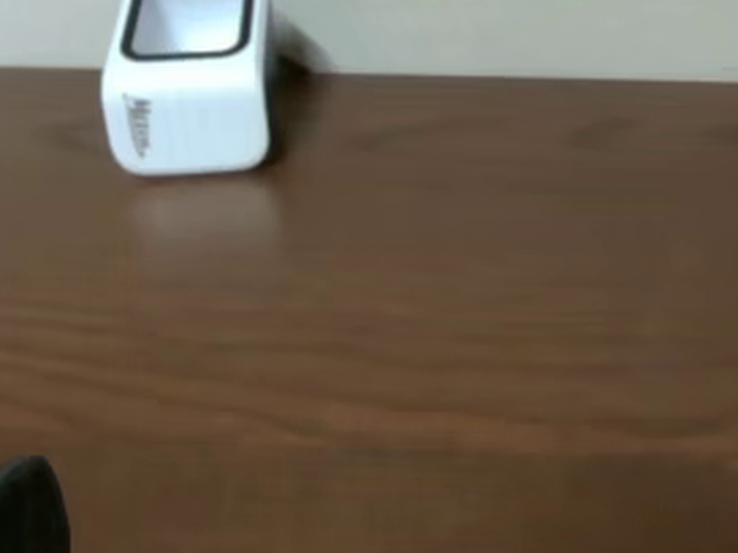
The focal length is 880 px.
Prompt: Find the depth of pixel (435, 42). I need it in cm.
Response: 60.2 cm

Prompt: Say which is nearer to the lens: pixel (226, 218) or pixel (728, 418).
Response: pixel (728, 418)

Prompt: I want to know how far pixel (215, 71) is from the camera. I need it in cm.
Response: 48.9 cm

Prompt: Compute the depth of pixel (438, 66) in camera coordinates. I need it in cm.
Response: 61.2 cm

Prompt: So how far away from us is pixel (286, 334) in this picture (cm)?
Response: 39.9 cm

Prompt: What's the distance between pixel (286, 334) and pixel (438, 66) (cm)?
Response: 28.7 cm

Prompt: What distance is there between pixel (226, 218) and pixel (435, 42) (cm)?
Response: 21.3 cm

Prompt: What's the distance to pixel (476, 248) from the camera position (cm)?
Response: 44.0 cm

